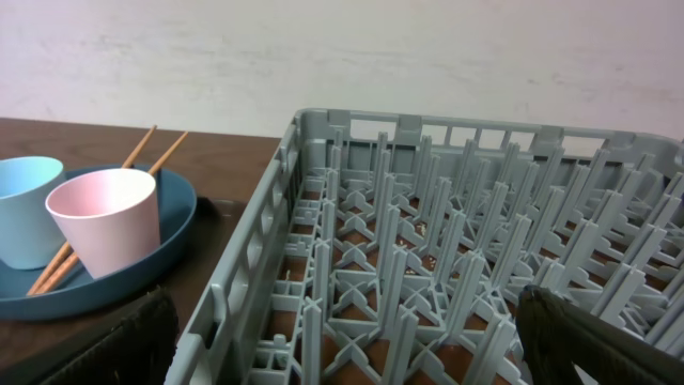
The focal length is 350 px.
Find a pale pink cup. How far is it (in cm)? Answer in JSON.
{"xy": [100, 204], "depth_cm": 30.2}
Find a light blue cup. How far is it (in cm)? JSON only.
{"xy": [32, 174], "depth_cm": 31.3}
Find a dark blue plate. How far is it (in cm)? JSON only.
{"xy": [81, 294], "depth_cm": 24.9}
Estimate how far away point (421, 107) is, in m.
0.58
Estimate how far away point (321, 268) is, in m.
0.24
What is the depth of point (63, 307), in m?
0.25
